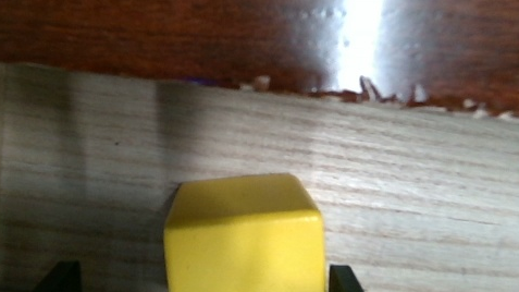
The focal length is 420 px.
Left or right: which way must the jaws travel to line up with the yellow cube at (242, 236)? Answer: right
